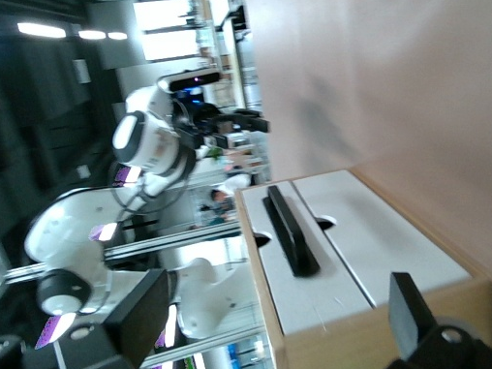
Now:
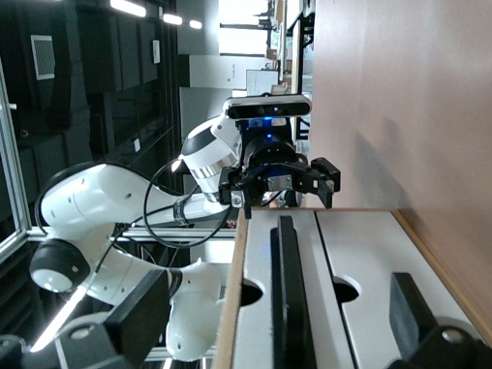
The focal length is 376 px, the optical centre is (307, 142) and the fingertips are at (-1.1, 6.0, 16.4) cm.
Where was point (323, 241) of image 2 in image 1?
[302, 198]
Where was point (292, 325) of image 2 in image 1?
[298, 243]
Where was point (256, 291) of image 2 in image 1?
[264, 238]
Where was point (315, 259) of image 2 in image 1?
[299, 210]
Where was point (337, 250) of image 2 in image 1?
[314, 201]
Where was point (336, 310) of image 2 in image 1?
[322, 235]
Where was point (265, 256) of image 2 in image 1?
[264, 216]
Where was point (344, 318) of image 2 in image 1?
[328, 237]
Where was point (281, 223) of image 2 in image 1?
[270, 191]
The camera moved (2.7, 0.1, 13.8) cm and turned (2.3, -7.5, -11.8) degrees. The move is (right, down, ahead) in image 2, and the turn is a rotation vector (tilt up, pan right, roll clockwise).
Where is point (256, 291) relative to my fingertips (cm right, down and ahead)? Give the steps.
Match in image 1: (264, 238)
Lens distortion: small
Corrected for the turn = (264, 238) rotated by (-2.3, 7.5, 11.8) degrees = (293, 247)
Shift in y = 247 − 291 = -44 px
Pixels from centre = 247 − 142 = 105 px
Depth = (focal length × move down − pixels from centre × move ahead) / shift = (376 × 0.1 − 105 × 13.8) / (-44) = (37.6 − 1449) / (-44) = -1411.4 / (-44) = 32.1 cm
Right of the camera = (x − centre x) × depth / focal length = (256 − 307) × 32.1 / 376 = -4.4 cm
Down from the camera = (y − centre y) × depth / focal length = (291 − 142) × 32.1 / 376 = 12.7 cm
Offset = (right, down, depth) − fingertips = (-4.4, 12.7, 32.1) − (-1.1, 6.0, 16.4) = (-3.3, 6.7, 15.7) cm
Between the fingers? no
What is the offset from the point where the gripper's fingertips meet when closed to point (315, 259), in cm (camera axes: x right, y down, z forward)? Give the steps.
Match in image 1: (299, 210)
Lens distortion: small
Corrected for the turn = (299, 210) rotated by (-2.3, 7.5, 11.8) degrees = (333, 228)
Shift in y = 228 − 259 = -31 px
Pixels from centre = 228 − 142 = 86 px
Depth = (focal length × move down − pixels from centre × move ahead) / shift = (376 × 0.1 − 86 × 13.8) / (-31) = (37.6 − 1186.8) / (-31) = -1149.2 / (-31) = 37.1 cm
Right of the camera = (x − centre x) × depth / focal length = (315 − 307) × 37.1 / 376 = 0.8 cm
Down from the camera = (y − centre y) × depth / focal length = (259 − 142) × 37.1 / 376 = 11.5 cm
Offset = (right, down, depth) − fingertips = (0.8, 11.5, 37.1) − (-1.1, 6.0, 16.4) = (1.9, 5.5, 20.7) cm
Between the fingers? no
